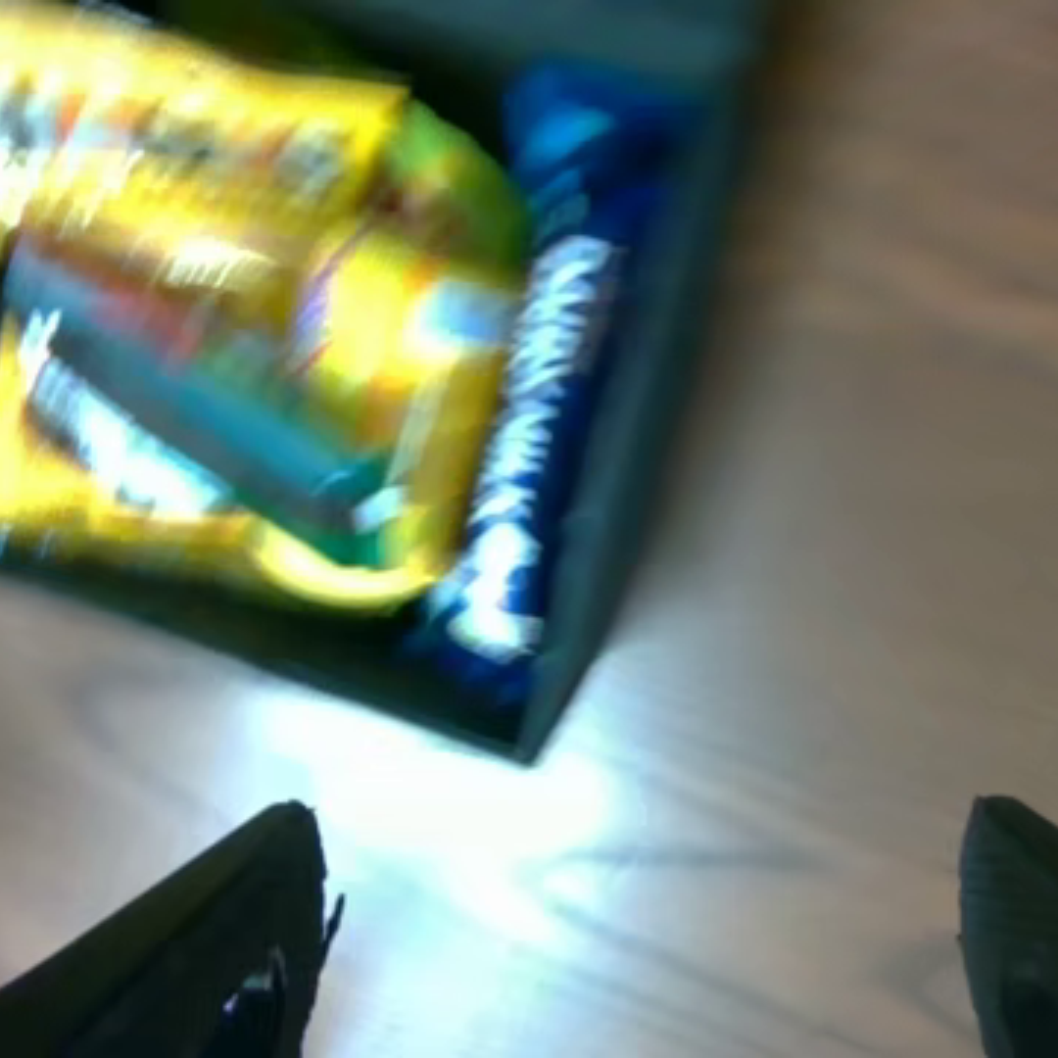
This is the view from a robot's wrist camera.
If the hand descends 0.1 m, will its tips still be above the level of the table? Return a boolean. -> true
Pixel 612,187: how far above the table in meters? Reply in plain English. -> Measured up from the table, pixel 612,187 is at 0.049 m.
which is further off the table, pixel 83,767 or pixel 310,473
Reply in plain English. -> The one that's higher is pixel 310,473.
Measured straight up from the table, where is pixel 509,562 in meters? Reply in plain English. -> Relative to the table, the height of pixel 509,562 is 0.068 m.
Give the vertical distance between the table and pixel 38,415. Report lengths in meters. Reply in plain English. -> Measured up from the table, pixel 38,415 is at 0.064 m.
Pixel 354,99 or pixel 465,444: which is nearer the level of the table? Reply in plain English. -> Of pixel 354,99 and pixel 465,444, pixel 354,99 is lower.
